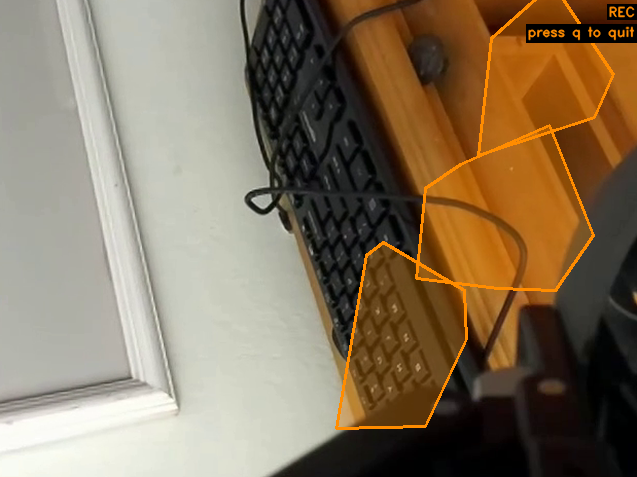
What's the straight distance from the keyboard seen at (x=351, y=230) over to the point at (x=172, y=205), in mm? 245 mm.
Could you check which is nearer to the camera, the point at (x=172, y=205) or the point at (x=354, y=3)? The point at (x=354, y=3).
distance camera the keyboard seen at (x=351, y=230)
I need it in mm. 472 mm.
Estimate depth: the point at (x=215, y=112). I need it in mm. 729 mm.
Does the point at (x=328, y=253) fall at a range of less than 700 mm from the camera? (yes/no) Yes.
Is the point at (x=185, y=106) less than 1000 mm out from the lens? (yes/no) Yes.
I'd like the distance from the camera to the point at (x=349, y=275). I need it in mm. 481 mm.
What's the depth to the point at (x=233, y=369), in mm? 611 mm.
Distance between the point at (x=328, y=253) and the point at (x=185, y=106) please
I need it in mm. 281 mm.
